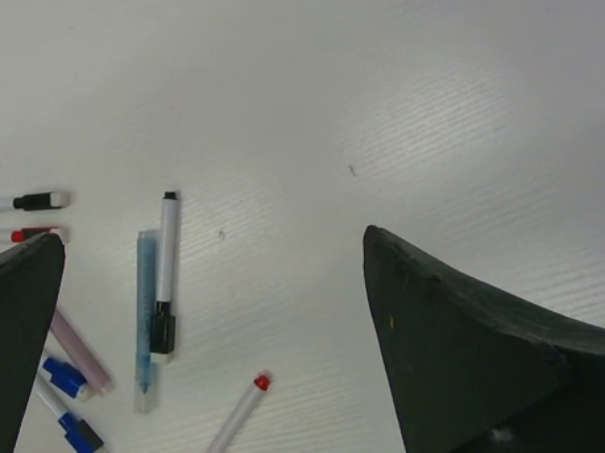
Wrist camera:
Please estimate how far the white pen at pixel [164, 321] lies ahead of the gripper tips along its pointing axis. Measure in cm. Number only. 6.1
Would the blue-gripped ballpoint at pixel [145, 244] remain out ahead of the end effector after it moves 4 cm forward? yes
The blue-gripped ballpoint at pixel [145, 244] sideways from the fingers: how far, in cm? left 4.9
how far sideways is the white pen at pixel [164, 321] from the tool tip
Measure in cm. left 3.6
